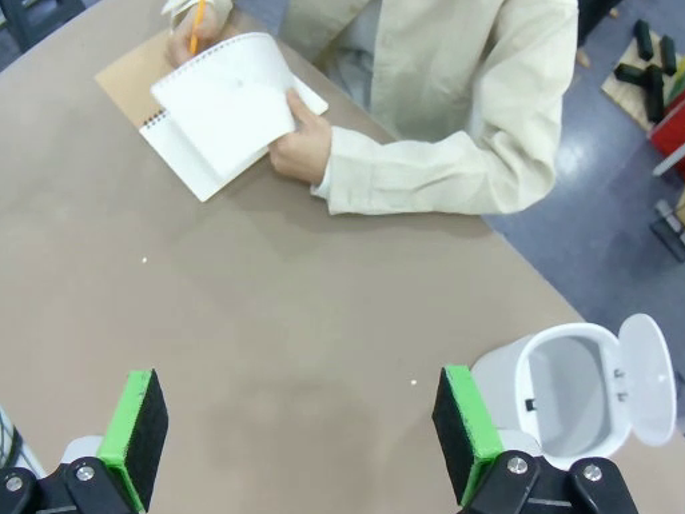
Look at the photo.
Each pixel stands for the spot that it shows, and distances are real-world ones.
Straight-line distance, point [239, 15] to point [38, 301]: 50 cm.
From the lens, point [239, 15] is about 67 cm away.
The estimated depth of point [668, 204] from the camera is 171 cm.
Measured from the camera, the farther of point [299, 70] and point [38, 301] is point [299, 70].
